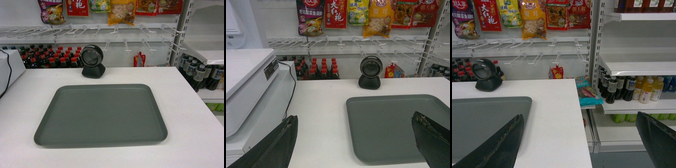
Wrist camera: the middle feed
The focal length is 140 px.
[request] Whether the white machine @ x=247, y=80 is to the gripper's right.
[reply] No.
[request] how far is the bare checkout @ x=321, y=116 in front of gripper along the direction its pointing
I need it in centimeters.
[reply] 27.7 cm.
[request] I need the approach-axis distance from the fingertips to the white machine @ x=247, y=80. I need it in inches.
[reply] 7.2 in.
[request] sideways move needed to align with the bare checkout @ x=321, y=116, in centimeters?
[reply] Left: 7.1 cm.
